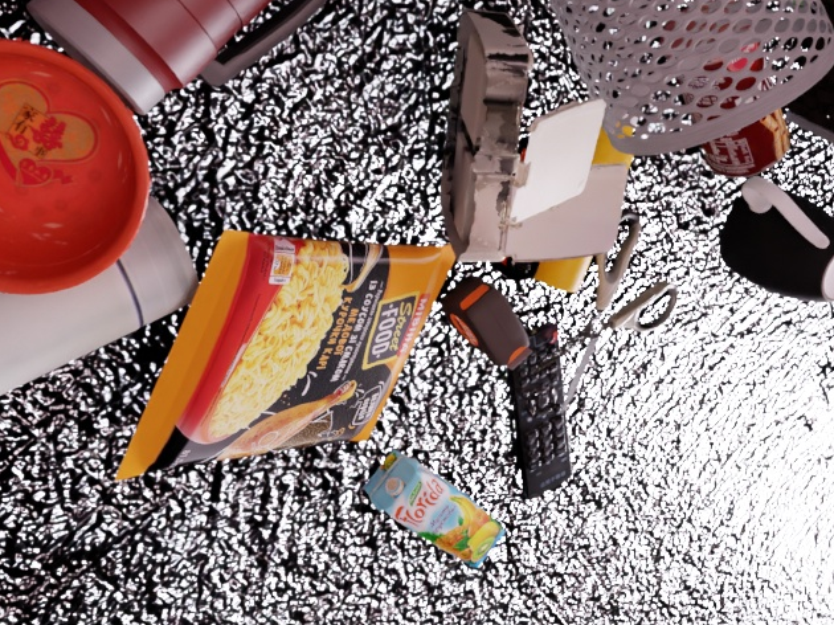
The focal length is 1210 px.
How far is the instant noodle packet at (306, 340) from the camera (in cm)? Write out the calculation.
Opposite edges: (118, 477), (451, 251)
Physical size ≈ 25.1 cm
Apparent size = sqrt((451 - 118)^2 + (477 - 251)^2) = 402 px
Depth = focal length * physical size / apparent size = 1210 * 25.1 / 402 = 75.5 cm
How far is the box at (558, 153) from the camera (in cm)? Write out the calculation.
Opposite edges: (497, 12), (497, 262)
Physical size ≈ 15.1 cm
Apparent size = 262 - 12 = 250 px
Depth = focal length * physical size / apparent size = 1210 * 15.1 / 250 = 73.1 cm
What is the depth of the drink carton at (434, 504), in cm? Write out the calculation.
Opposite edges: (376, 470), (491, 548)
Physical size ≈ 10.4 cm
Apparent size = sqrt((491 - 376)^2 + (548 - 470)^2) = 139 px
Depth = focal length * physical size / apparent size = 1210 * 10.4 / 139 = 90.5 cm
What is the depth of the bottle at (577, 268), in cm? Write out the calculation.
Opposite edges: (617, 152), (554, 289)
Physical size ≈ 11.0 cm
Apparent size = sqrt((617 - 554)^2 + (289 - 152)^2) = 151 px
Depth = focal length * physical size / apparent size = 1210 * 11.0 / 151 = 88.1 cm
